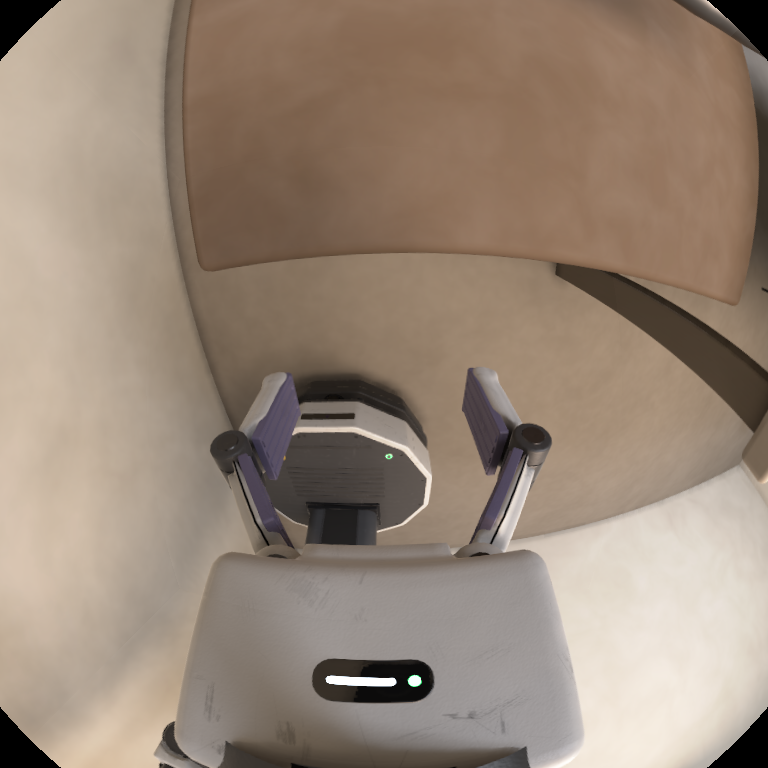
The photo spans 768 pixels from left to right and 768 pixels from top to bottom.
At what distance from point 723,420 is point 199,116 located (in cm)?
274.6

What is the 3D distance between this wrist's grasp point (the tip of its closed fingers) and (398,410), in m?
0.743

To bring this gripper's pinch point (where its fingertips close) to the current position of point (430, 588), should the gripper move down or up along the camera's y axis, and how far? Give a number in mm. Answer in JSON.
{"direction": "down", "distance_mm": 30}

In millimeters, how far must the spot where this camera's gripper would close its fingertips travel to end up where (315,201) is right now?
123

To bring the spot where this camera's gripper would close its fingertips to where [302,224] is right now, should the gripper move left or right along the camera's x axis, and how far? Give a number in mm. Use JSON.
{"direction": "left", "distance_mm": 48}

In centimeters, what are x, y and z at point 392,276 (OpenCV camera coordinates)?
(2.2, -28.3, 76.1)

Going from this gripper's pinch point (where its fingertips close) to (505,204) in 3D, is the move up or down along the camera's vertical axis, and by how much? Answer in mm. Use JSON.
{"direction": "up", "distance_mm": 117}

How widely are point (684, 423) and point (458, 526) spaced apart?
58.22 inches

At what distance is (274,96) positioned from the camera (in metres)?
0.112

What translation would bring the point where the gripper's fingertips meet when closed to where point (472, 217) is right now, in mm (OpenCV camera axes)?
(56, -108, 23)

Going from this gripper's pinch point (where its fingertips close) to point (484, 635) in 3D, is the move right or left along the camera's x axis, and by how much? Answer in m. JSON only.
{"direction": "right", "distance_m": 0.019}

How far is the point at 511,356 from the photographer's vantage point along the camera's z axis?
896 mm

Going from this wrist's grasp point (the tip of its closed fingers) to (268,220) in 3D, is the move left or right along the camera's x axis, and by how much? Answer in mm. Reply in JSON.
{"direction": "left", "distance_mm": 70}

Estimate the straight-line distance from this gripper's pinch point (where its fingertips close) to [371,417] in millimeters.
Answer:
647

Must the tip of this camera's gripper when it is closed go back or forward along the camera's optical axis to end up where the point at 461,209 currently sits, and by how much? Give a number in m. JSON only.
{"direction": "forward", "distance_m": 0.021}

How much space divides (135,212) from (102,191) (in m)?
0.126

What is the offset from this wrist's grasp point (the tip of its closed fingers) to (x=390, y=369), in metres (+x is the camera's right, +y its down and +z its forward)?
(0.022, -0.051, 0.787)

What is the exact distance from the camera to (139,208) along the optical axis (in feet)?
1.595

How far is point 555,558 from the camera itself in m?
1.470

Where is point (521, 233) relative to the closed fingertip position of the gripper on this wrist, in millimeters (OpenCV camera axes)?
(90, -103, 27)
